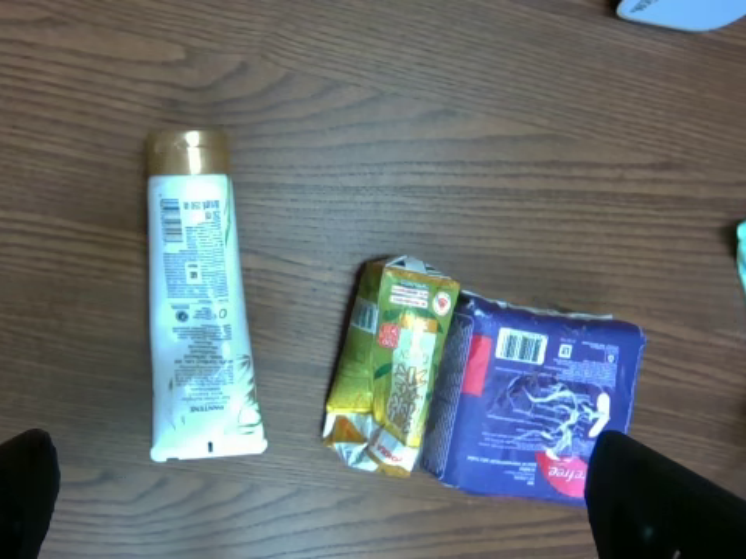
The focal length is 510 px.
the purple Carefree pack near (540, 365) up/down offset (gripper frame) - down 114 mm
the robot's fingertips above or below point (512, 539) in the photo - above
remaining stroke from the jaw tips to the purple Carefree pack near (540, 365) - 190 mm
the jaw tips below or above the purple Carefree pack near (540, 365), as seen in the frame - below
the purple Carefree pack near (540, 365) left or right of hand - right
